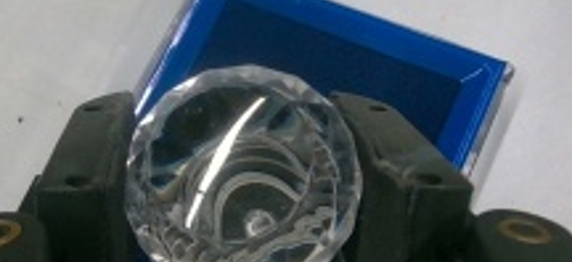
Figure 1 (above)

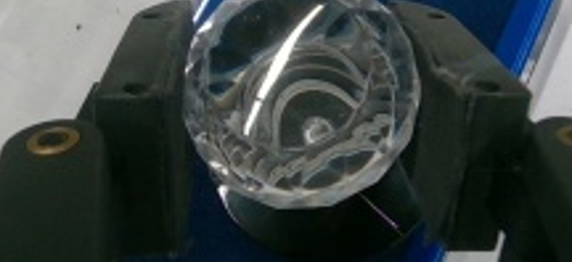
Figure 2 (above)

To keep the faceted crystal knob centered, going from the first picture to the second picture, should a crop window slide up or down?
up
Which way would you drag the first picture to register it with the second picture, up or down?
up
